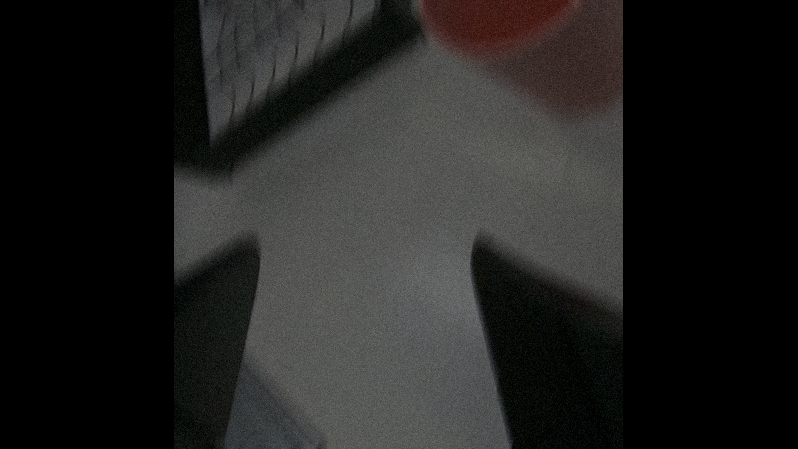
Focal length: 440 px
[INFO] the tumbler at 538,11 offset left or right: 0.103 m right.
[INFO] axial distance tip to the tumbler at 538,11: 0.166 m.
